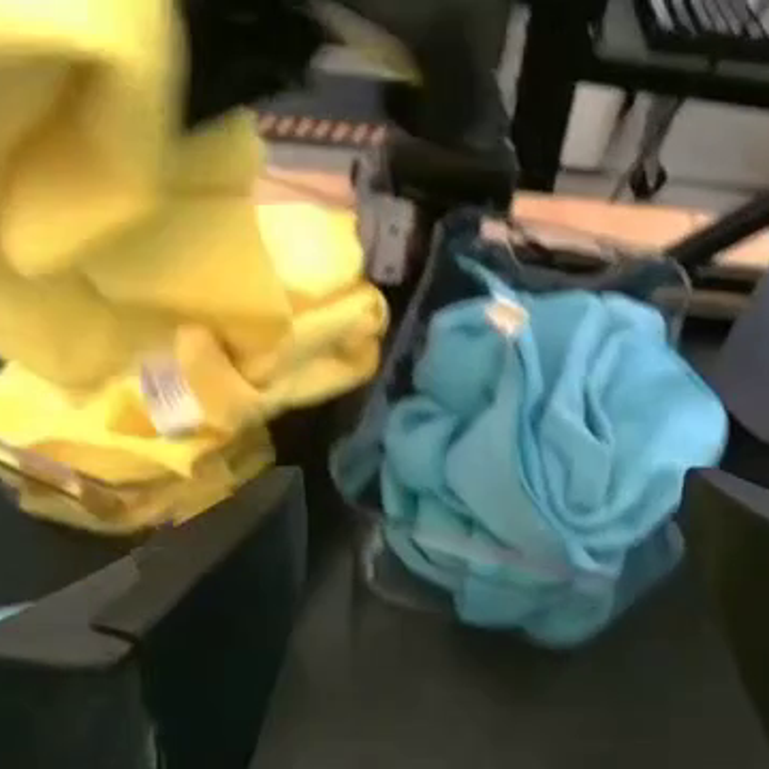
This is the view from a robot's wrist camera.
Q: how far from the yellow microfiber towel at (56, 216) are the gripper tips right now
A: Something like 7.5 in.
